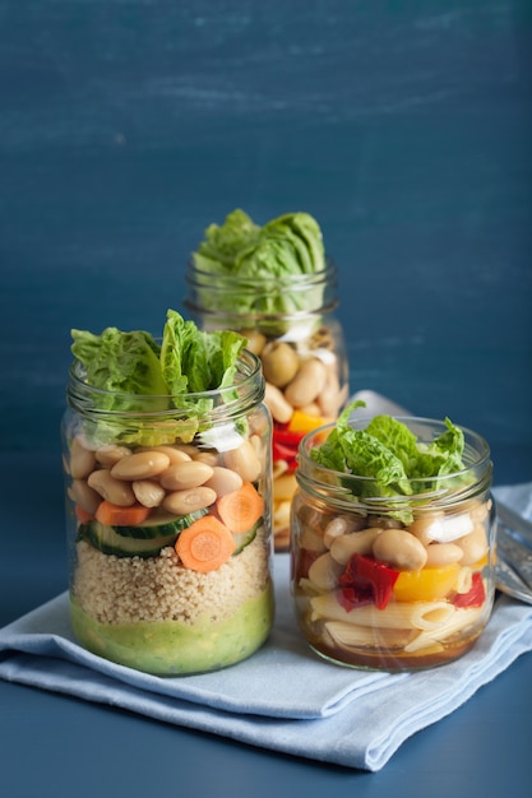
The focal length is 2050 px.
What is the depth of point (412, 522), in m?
0.83
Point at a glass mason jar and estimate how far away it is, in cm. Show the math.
Position in the image: (169, 524)
Endpoints: (166, 397), (174, 674)
Span in pixels = √((174 − 166)² + (674 − 397)²) = 277 px
Real span ≈ 11.5 cm
Distance from the camera = focal length × real span ÷ span in pixels = 2050 × 11.5 ÷ 277 = 85.1 cm
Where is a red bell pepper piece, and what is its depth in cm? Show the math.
Position in the image: (366, 583)
Endpoints: (338, 592), (398, 573)
Span in pixels = √((398 − 338)² + (592 − 573)²) = 63 px
Real span ≈ 2.6 cm
Distance from the camera = focal length × real span ÷ span in pixels = 2050 × 2.6 ÷ 63 = 84.6 cm
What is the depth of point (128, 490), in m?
0.83
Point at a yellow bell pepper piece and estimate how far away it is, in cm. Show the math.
Position in the image: (426, 584)
Endpoints: (393, 593), (459, 571)
Span in pixels = √((459 − 393)² + (593 − 571)²) = 70 px
Real span ≈ 2.8 cm
Distance from the camera = focal length × real span ÷ span in pixels = 2050 × 2.8 ÷ 70 = 82.0 cm
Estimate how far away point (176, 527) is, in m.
0.83
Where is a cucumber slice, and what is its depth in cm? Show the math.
Position in the image: (121, 542)
Endpoints: (79, 536), (172, 544)
Span in pixels = √((172 − 79)² + (544 − 536)²) = 93 px
Real span ≈ 3.8 cm
Distance from the camera = focal length × real span ÷ span in pixels = 2050 × 3.8 ÷ 93 = 83.8 cm
